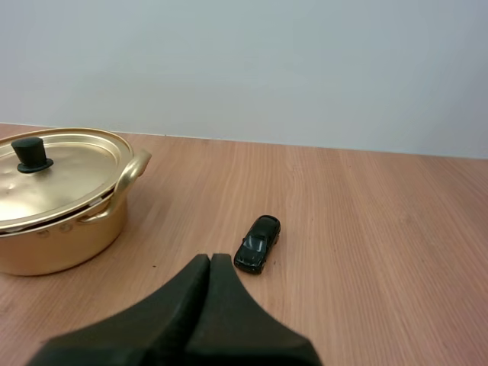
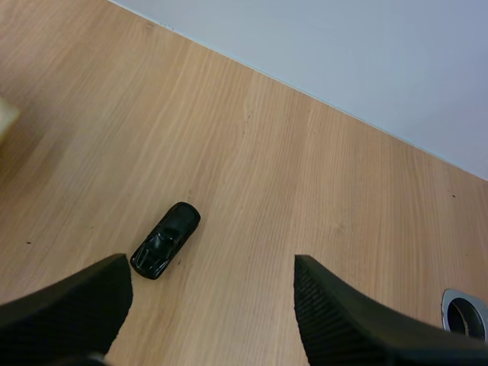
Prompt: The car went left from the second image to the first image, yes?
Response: No

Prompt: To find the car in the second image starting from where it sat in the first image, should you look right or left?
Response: Left

